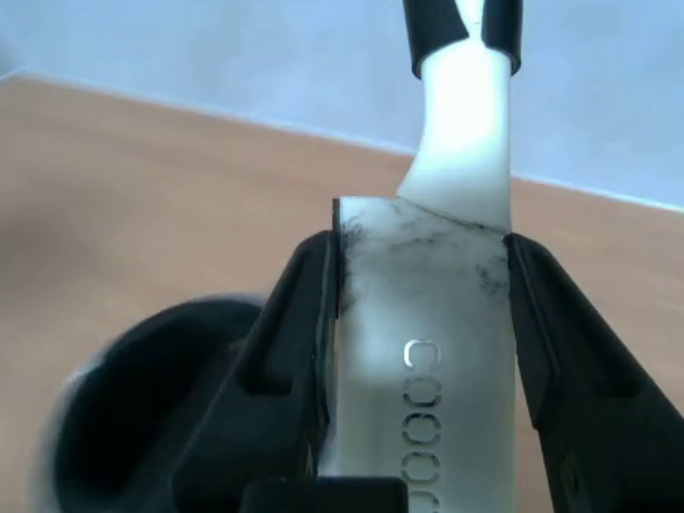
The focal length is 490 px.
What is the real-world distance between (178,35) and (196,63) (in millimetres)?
45

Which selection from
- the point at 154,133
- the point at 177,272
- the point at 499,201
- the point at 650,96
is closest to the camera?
the point at 499,201

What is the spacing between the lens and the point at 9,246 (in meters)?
0.703

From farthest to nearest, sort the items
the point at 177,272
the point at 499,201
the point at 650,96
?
the point at 177,272 → the point at 650,96 → the point at 499,201

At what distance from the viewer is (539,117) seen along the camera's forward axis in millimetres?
548

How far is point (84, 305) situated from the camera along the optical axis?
0.599 meters

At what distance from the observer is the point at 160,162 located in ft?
2.676

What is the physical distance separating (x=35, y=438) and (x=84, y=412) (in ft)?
0.924

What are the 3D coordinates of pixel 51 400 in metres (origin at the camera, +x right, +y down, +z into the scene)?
(-0.288, 0.144, 0.509)

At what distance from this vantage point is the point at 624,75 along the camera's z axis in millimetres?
472

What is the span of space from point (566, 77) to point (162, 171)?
601mm

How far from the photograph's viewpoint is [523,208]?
0.597 metres

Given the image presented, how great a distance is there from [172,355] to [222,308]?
36mm

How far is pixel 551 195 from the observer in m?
0.589

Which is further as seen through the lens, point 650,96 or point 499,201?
point 650,96

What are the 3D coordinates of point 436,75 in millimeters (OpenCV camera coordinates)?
(28, -52, 139)

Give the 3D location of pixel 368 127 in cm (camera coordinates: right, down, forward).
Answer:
(4.0, -18.3, 69.6)

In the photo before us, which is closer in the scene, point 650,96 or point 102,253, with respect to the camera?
point 650,96

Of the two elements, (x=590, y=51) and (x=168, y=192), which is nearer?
(x=590, y=51)

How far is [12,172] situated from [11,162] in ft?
0.142

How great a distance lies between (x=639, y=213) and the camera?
21.77 inches

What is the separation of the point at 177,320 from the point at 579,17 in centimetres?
46.0

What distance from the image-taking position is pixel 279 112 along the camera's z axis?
767 mm
